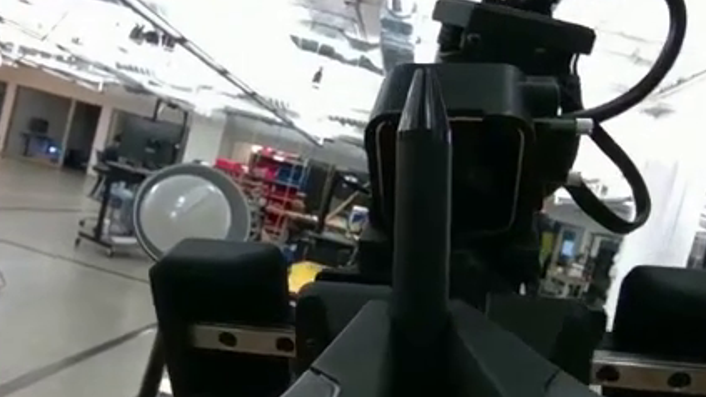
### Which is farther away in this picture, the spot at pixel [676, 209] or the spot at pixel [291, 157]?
spot at pixel [291, 157]

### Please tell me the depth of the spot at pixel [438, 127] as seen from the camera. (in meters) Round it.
0.1

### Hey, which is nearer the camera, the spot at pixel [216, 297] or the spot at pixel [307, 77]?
spot at pixel [216, 297]

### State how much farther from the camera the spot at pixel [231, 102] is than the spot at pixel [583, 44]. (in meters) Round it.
5.6

